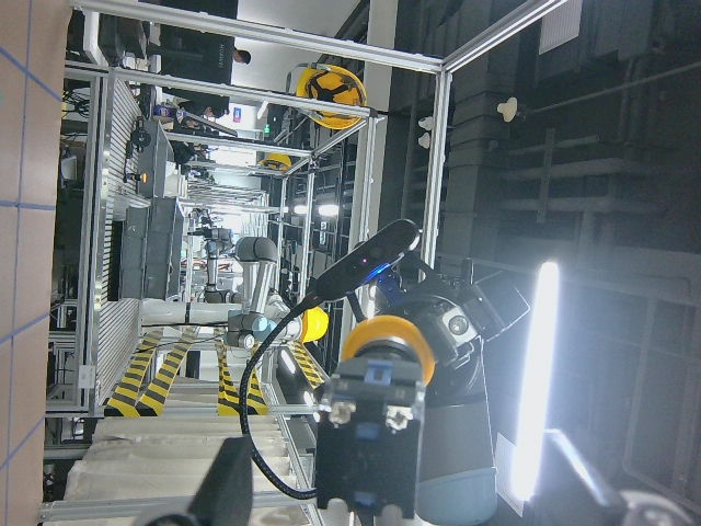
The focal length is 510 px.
Q: The surface at x=484, y=399 and the surface at x=286, y=96: which one is nearer to the camera?
A: The surface at x=484, y=399 is the nearer one.
Q: depth check: the surface at x=440, y=427 vs the surface at x=7, y=490, which is farther
A: I'd go with the surface at x=7, y=490.
Q: which is deeper the surface at x=454, y=320 or the surface at x=501, y=37
A: The surface at x=501, y=37, it's more distant.
